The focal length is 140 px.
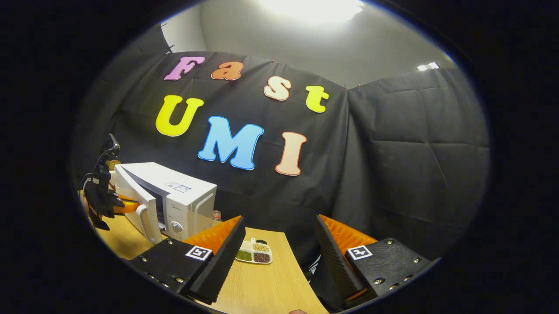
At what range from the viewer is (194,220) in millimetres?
376

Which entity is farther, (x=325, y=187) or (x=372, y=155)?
(x=325, y=187)

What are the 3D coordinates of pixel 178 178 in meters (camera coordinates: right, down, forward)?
(-0.446, 0.093, 0.494)

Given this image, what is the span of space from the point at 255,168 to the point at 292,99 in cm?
59.3

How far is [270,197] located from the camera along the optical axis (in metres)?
0.843

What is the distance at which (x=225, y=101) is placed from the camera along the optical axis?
2.587ft

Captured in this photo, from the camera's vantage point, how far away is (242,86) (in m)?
0.813

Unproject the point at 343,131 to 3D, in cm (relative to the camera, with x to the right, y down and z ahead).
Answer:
(44.0, -22.3, 87.9)

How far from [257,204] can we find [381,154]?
0.781m

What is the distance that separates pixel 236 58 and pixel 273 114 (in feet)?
2.178

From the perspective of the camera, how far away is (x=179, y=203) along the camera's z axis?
31.1 cm

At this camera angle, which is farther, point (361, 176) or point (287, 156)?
point (287, 156)

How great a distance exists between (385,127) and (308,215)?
2.561 ft

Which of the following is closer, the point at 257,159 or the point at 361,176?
the point at 361,176

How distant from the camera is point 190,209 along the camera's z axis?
0.342 meters

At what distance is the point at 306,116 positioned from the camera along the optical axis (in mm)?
899

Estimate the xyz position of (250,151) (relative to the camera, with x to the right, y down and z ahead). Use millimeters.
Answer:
(-177, -54, 825)

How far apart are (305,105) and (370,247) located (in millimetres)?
984

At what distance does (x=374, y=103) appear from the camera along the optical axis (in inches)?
25.70

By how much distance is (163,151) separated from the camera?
0.682 meters

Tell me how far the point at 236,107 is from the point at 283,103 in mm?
315
